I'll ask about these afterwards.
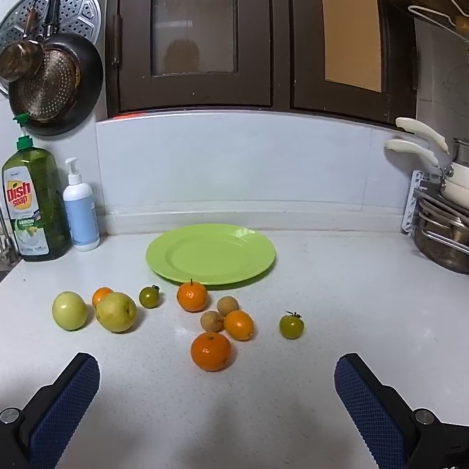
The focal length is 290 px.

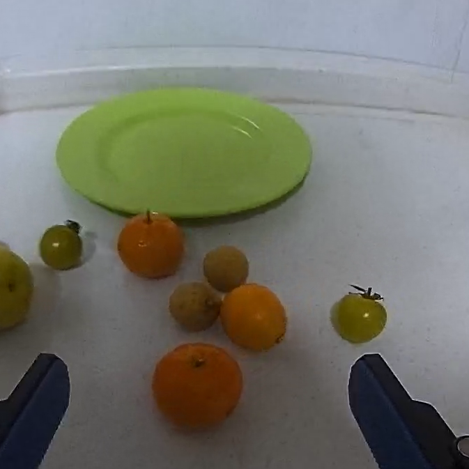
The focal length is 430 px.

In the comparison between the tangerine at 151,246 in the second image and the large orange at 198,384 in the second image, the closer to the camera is the large orange.
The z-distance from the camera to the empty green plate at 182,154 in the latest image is 37.6 centimeters.
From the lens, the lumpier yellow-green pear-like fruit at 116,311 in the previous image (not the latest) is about 31.9 centimeters away.
